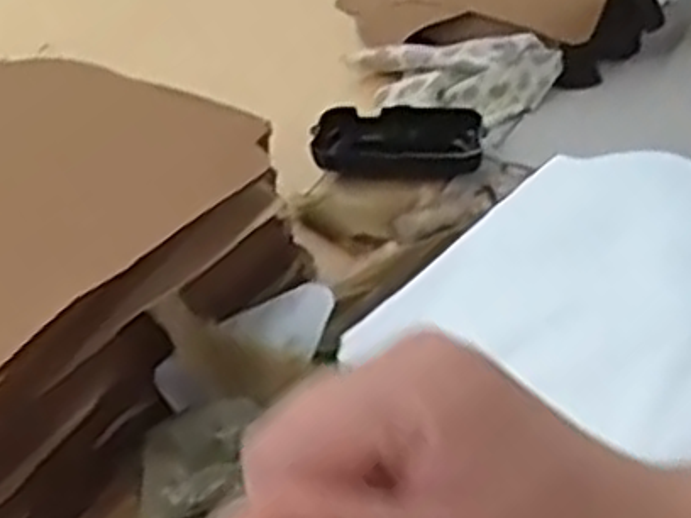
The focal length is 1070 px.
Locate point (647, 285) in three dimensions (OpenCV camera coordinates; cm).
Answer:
(14.1, 1.2, 49.6)

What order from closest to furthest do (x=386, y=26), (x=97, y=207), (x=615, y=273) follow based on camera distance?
(x=615, y=273) < (x=97, y=207) < (x=386, y=26)

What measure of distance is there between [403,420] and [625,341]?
0.805 ft

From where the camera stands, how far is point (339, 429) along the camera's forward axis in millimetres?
248

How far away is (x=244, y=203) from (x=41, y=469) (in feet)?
0.522

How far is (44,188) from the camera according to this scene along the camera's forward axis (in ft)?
1.894

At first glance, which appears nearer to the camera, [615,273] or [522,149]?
[615,273]

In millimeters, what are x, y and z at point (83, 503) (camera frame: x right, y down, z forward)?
(-127, 119, 528)

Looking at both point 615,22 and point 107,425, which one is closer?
point 107,425

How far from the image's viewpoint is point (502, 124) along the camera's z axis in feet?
2.356

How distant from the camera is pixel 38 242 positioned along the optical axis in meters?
0.538

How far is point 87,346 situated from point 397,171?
10.72 inches

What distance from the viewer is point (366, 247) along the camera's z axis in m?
0.652

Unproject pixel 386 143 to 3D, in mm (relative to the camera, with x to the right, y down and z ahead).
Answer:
(27, -76, 698)

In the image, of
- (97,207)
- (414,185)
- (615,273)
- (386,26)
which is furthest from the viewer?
(386,26)

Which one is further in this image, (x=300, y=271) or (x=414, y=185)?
(x=414, y=185)

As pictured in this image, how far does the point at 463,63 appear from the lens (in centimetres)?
73.4

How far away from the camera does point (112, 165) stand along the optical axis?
581mm

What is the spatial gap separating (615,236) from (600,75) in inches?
10.06

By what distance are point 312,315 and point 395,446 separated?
29.1 centimetres

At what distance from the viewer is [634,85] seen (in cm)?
74.2

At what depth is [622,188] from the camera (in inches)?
22.64

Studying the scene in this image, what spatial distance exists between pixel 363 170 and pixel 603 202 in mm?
186
